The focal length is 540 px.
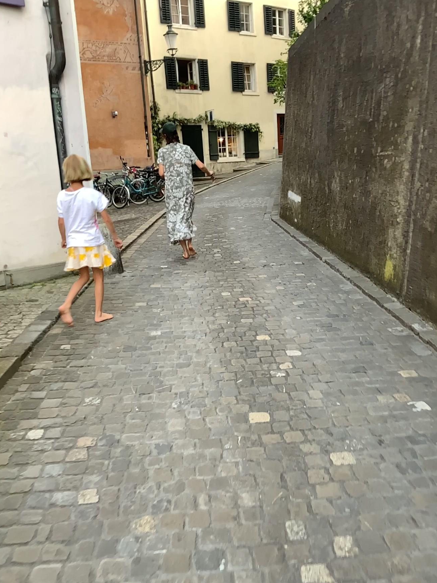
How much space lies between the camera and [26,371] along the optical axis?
132 inches

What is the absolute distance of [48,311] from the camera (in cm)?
442

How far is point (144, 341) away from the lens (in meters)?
3.83

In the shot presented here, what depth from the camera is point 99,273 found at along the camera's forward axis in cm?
420

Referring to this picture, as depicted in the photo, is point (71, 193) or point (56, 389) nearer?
point (56, 389)

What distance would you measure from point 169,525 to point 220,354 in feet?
5.38

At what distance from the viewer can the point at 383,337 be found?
382 cm

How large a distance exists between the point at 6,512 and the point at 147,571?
68 centimetres

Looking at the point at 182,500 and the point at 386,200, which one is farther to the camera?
the point at 386,200

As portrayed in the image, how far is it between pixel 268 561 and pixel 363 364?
176 centimetres

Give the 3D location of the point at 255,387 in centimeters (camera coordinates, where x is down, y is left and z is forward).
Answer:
(55, -21, 310)

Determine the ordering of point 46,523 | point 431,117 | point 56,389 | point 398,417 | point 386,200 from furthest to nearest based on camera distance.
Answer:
1. point 386,200
2. point 431,117
3. point 56,389
4. point 398,417
5. point 46,523

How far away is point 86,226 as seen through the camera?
4100mm

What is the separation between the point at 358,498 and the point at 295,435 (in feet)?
1.67

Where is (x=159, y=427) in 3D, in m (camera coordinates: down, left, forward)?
(0.68, 0.29, 2.70)

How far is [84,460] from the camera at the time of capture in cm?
244

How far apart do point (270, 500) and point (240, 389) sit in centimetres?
98

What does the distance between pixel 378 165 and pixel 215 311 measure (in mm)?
2047

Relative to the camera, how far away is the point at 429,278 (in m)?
3.96

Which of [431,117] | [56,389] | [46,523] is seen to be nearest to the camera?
[46,523]

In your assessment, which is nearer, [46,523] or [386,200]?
[46,523]

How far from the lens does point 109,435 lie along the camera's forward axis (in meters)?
2.64

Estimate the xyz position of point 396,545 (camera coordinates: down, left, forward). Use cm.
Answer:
(89, -62, 188)
